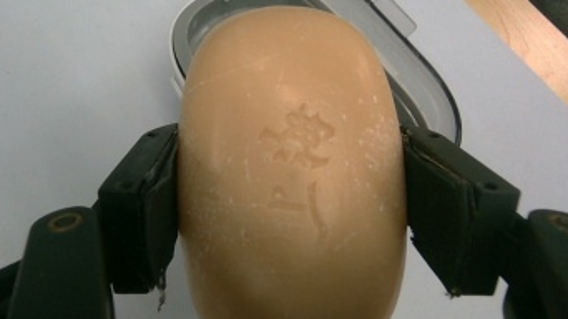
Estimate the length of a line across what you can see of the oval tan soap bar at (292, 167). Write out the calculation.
Real size ≈ 4.9 cm
Edge pixels: (178, 167), (402, 167)
Size in pixels = 402 - 178 = 224 px
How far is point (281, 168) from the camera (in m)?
0.069
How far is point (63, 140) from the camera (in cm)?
18.4
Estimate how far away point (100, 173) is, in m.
0.181
